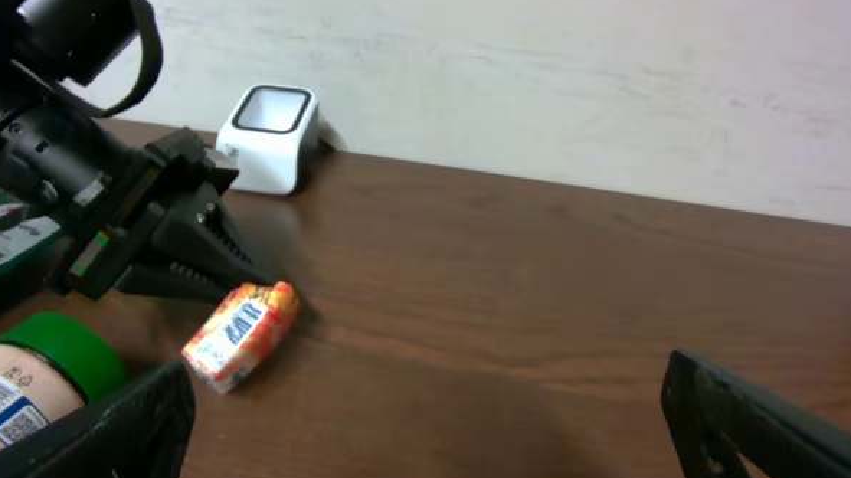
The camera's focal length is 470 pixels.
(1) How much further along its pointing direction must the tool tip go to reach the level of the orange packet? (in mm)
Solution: 139
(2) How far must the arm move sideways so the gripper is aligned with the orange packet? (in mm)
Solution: left 97
